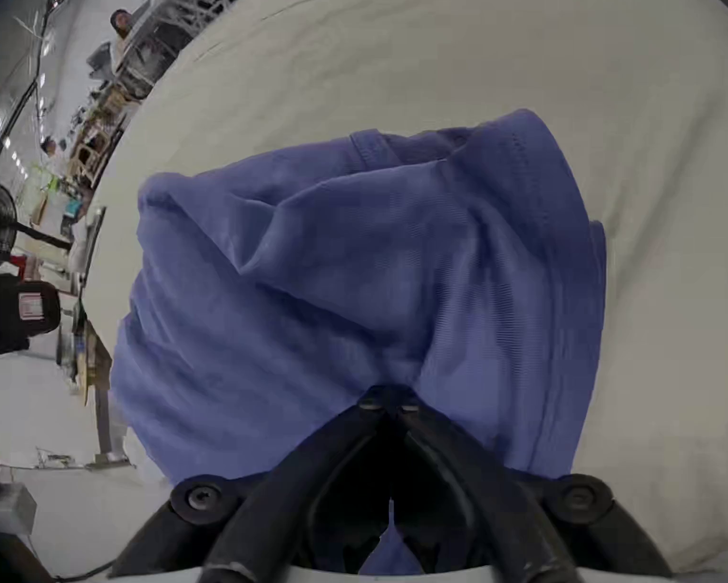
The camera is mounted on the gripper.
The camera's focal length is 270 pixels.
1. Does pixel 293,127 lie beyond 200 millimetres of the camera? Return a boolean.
false
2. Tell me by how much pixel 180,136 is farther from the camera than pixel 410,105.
119 millimetres
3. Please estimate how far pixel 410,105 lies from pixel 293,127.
81 millimetres
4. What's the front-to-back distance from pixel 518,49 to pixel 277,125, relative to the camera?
60 millimetres
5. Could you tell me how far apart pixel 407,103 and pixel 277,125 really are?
97 millimetres
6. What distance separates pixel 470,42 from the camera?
118 millimetres
